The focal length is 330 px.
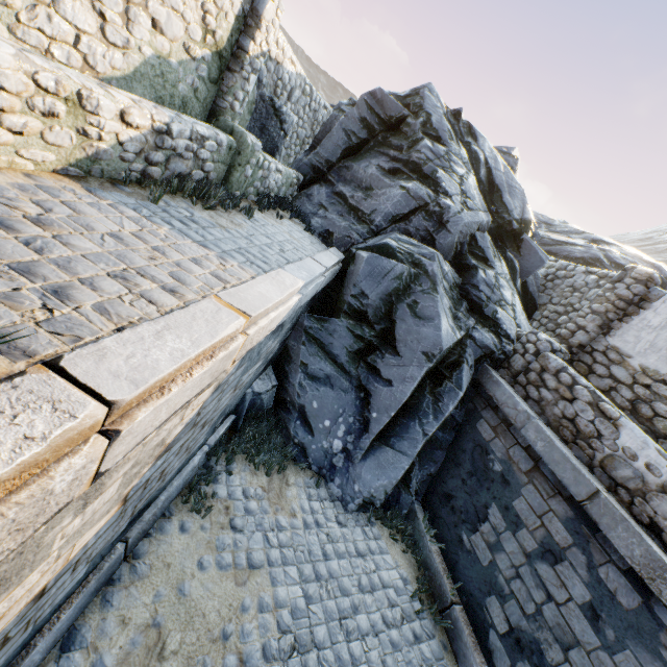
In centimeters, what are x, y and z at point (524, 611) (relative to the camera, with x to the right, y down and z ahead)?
(282, 410, 493)

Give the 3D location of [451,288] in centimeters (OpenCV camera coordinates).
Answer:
(262, -100, 738)

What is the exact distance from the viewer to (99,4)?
139 inches

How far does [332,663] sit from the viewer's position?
13.9 feet

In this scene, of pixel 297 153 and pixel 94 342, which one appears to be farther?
pixel 297 153

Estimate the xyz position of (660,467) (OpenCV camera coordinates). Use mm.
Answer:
(4535, 1859, 4629)

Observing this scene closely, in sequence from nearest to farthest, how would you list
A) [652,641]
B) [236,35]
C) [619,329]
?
[652,641], [236,35], [619,329]

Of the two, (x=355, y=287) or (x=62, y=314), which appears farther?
(x=355, y=287)

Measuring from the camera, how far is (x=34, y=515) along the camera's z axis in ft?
4.29

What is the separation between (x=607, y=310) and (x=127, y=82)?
8949 mm

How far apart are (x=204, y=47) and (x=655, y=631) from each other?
9.83 m

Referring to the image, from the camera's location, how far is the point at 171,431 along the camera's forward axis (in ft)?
9.20

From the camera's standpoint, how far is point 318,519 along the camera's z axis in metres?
5.80

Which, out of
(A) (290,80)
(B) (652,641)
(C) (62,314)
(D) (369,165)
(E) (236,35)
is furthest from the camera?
(D) (369,165)

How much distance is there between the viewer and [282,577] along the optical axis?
4.71 meters

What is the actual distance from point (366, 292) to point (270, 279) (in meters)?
3.10

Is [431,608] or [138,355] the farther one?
[431,608]

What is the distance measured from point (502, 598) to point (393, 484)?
7.47 feet

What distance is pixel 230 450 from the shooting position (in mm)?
5926

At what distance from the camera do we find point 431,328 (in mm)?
6527

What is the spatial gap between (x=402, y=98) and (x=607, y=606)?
11679 mm

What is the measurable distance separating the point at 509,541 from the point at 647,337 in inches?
175

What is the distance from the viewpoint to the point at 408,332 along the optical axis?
21.9 ft
